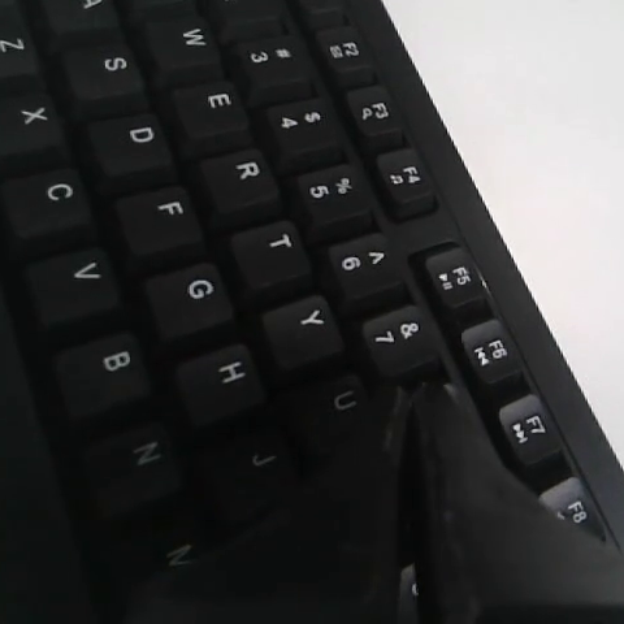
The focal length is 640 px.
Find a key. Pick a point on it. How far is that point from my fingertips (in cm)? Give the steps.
Where the fingertips would meet: at (409, 466), depth: about 12.0 cm
Key: at (103, 373), depth: about 12.1 cm
Forward = object depth - fingertip depth = 12.1 - 12.0 = 0.1 cm
Right of the fingertips: about -5.7 cm
Down from the fingertips: about -1.7 cm
Distance = sqrt(forward^2 + right^2 + down^2) = sqrt(0.1^2 + (-5.7)^2 + (-1.7)^2) = 5.9 cm
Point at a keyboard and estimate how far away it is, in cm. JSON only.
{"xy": [243, 237], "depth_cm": 13.8}
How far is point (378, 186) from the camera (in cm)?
15.4
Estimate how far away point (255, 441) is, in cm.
12.5
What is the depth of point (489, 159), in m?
0.199
